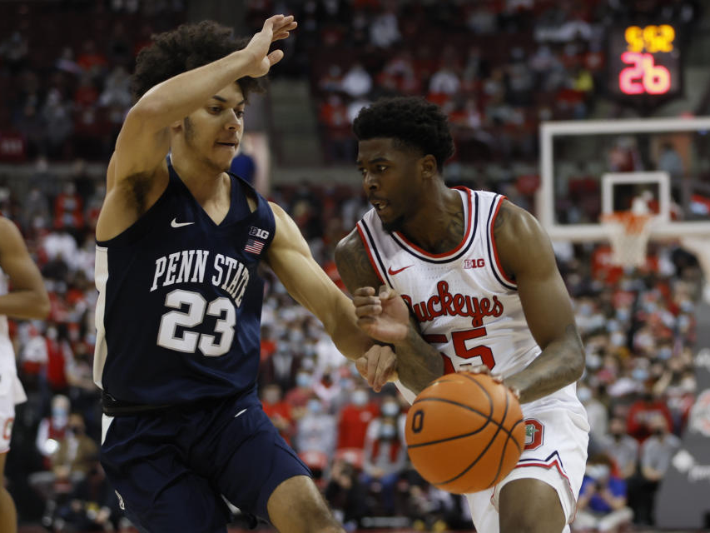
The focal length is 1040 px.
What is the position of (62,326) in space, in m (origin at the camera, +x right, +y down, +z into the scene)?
(-4.31, 0.88, 15.38)

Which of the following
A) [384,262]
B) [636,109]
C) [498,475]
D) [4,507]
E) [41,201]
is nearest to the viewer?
[498,475]

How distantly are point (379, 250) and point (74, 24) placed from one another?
2115 cm

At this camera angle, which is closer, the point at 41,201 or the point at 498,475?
the point at 498,475

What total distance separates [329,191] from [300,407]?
26.2ft

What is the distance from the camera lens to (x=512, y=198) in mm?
18986

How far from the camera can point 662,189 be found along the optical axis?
40.3 feet

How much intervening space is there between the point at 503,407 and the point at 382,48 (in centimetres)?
2054

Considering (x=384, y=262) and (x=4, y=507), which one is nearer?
(x=384, y=262)

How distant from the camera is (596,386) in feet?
43.9

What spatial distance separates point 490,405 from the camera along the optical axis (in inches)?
144

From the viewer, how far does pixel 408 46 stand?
931 inches

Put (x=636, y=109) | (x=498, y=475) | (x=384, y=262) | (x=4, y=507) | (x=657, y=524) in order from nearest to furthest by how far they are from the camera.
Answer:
(x=498, y=475) → (x=384, y=262) → (x=4, y=507) → (x=657, y=524) → (x=636, y=109)

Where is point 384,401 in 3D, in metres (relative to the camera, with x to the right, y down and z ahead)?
(0.36, 1.67, 12.86)

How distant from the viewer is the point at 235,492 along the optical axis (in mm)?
3814

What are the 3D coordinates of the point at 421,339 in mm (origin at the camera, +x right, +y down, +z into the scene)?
(274, 300, 4293)

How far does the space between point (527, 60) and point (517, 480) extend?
1966 centimetres

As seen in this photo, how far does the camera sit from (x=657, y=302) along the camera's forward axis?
52.1 ft

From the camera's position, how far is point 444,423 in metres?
3.67

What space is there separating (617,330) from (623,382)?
185 centimetres

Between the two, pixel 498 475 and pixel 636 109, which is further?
pixel 636 109

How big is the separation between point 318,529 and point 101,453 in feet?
3.21

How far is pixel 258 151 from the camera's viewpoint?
2139cm
